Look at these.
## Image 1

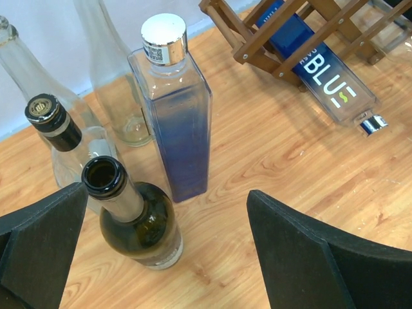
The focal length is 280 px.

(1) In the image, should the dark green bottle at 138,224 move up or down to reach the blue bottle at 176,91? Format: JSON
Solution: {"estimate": "up"}
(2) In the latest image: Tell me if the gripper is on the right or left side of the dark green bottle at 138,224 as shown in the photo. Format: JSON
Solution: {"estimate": "right"}
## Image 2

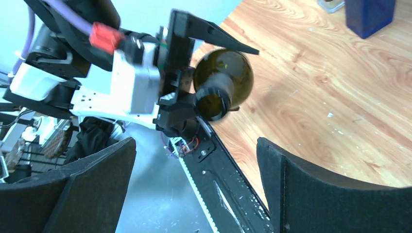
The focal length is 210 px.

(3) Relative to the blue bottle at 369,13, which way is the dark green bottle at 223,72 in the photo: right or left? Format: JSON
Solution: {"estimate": "left"}
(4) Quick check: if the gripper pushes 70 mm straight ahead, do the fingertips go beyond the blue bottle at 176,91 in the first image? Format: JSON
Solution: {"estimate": false}
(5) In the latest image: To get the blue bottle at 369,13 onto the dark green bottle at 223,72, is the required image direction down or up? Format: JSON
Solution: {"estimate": "down"}
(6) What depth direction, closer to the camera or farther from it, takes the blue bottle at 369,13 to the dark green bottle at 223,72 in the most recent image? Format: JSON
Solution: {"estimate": "closer"}
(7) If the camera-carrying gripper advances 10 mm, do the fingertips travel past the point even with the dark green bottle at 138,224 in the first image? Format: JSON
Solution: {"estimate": false}
